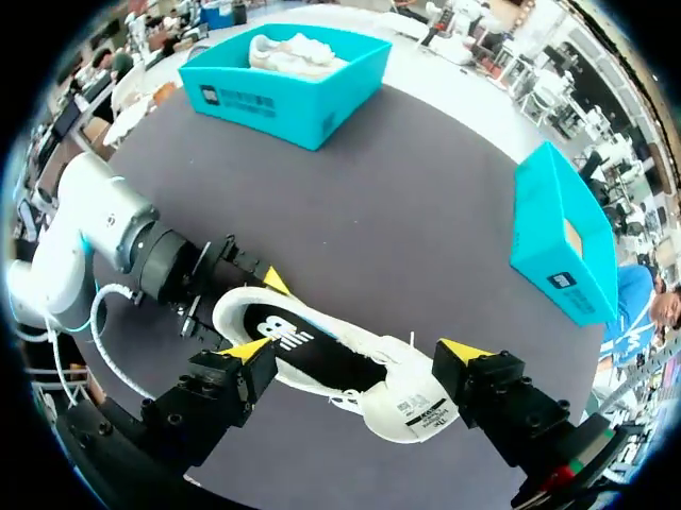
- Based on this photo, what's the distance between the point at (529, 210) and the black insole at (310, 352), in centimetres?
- My estimate is 46.3 centimetres.
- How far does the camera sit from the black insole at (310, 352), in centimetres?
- About 23.7 centimetres.
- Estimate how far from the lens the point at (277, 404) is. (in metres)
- 0.241 metres, roughly.
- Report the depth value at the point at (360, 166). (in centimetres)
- Roughly 35.5 centimetres from the viewpoint.
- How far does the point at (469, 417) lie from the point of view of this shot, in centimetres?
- About 6.8 centimetres.
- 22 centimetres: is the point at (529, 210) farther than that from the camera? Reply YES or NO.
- YES.
